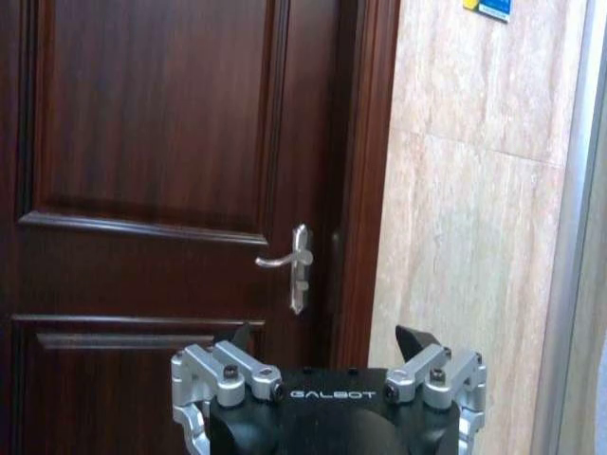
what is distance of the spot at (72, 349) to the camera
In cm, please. 55.1 cm.
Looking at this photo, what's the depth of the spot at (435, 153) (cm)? 63.3 cm.
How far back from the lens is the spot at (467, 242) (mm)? 670 mm.
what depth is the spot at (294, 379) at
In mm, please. 135 mm.
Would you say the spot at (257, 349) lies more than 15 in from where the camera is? Yes.
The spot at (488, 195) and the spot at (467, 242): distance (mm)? 93 mm.
